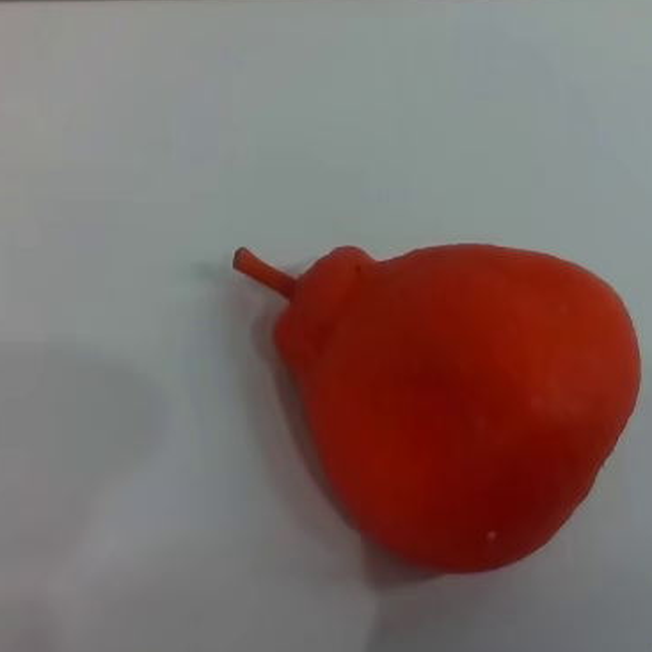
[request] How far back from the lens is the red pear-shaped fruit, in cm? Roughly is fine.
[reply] The camera is 24 cm from the red pear-shaped fruit.
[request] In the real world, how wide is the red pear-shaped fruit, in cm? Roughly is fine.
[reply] The red pear-shaped fruit: about 8 cm.
